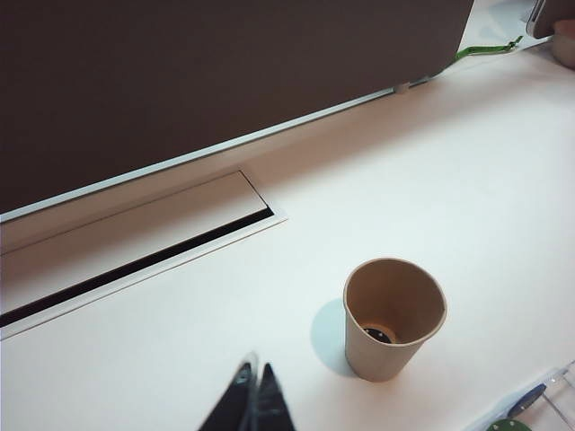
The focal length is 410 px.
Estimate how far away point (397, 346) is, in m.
0.274
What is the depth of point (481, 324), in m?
0.389
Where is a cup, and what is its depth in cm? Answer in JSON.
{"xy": [393, 303], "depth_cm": 35.0}
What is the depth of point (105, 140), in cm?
43.9
